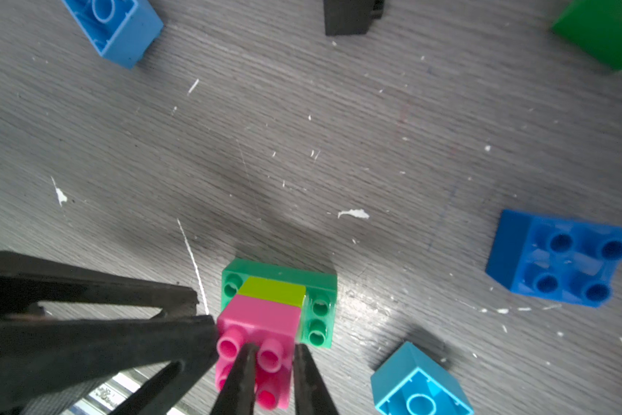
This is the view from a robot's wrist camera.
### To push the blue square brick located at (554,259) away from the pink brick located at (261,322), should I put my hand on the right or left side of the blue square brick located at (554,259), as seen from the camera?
Left

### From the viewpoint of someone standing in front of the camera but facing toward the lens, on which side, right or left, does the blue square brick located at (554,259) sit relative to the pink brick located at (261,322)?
Left

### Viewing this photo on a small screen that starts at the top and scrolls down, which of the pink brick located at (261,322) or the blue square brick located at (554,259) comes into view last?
The pink brick

